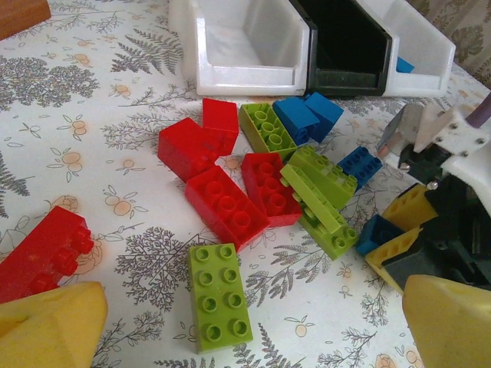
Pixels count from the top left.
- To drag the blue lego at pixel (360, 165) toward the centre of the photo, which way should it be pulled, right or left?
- Left
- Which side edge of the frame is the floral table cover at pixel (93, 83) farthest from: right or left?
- Right
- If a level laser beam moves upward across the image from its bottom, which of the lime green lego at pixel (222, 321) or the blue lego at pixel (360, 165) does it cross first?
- The lime green lego
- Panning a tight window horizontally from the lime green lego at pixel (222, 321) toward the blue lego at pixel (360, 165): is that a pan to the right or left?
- Right
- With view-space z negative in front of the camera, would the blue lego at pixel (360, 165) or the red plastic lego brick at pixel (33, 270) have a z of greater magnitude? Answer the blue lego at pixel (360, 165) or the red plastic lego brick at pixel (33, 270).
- The blue lego
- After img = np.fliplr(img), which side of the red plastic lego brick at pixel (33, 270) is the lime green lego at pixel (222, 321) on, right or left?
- Left
